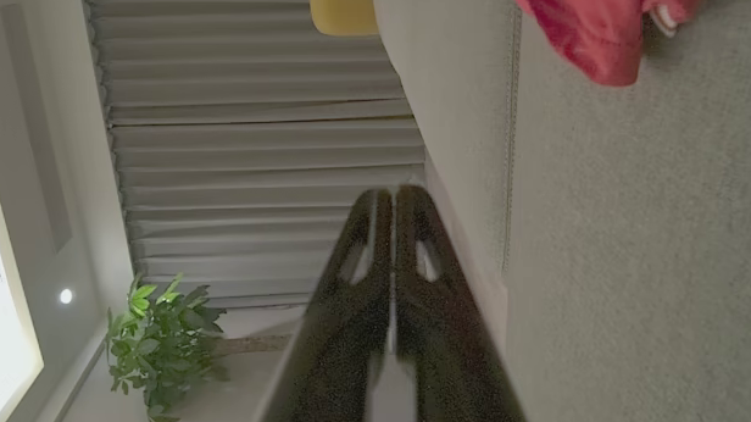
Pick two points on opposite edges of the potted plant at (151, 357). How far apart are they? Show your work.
Real span ≈ 73.3 cm
Endpoints: (113, 390), (212, 307)
Span in the image = sqrt((212 - 113)^2 + (390 - 307)^2) = 129 px
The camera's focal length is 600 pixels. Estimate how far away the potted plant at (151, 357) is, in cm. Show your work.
Depth = focal length * real span / span in the image = 600 * 73.3 / 129 = 340.9 cm
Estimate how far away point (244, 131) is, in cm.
388.4
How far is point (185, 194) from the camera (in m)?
4.006
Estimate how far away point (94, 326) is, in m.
4.119
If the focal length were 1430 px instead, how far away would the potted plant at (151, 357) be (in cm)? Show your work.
Depth = focal length * real span / span in the image = 1430 * 73.3 / 129 = 812.6 cm
